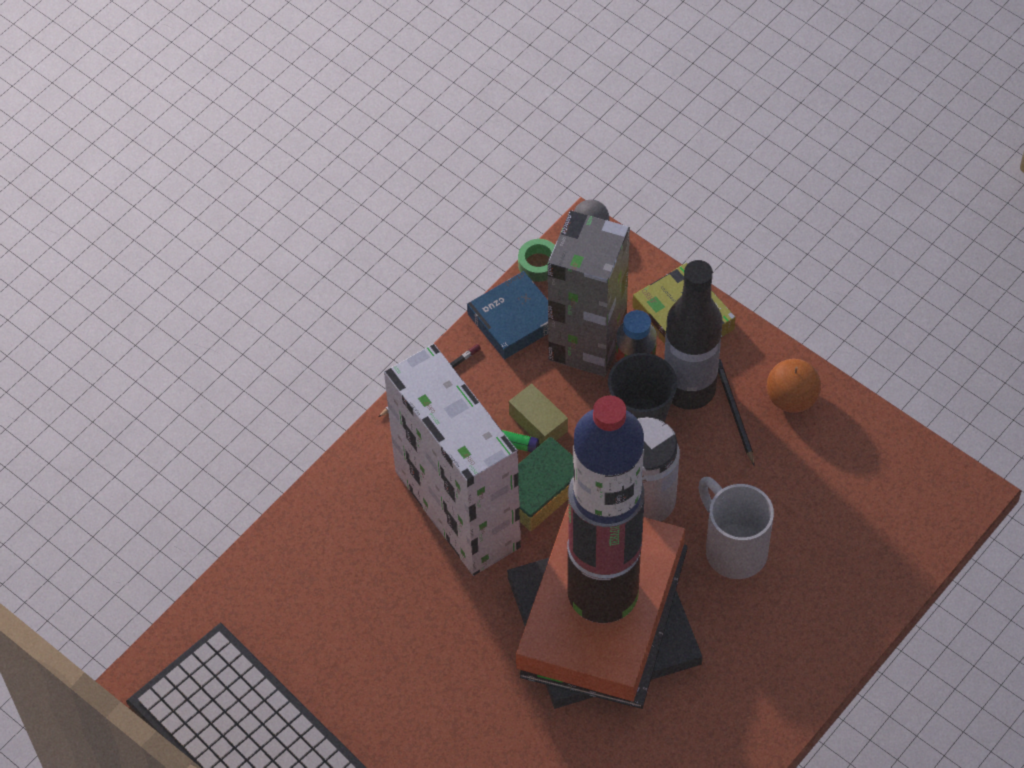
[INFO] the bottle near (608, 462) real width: 6 cm.
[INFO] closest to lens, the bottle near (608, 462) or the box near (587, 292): The bottle.
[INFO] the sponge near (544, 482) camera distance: 277 cm.
